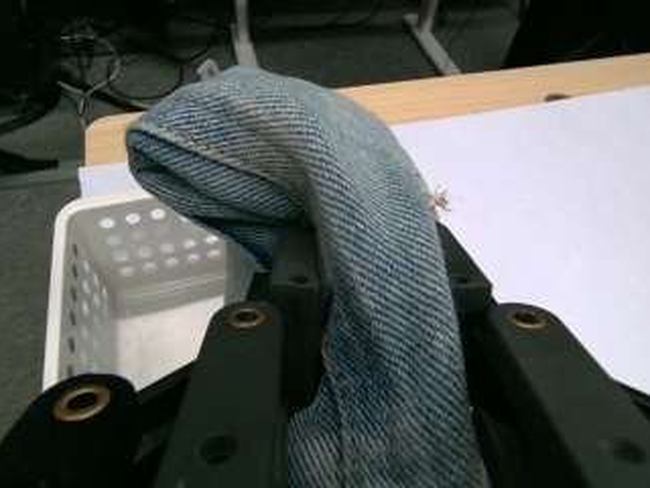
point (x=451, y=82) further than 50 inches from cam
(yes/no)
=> No.
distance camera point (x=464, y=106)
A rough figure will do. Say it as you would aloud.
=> Twenty-one inches.
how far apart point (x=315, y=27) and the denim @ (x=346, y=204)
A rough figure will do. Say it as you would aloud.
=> Eighty-four inches.
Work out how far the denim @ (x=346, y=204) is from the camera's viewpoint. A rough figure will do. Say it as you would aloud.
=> Three inches.
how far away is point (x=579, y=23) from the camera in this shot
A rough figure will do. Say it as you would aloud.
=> Fifty-three inches.
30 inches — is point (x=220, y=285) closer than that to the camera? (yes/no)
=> Yes.
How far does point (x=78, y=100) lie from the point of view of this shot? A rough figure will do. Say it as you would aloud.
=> Sixty-one inches.
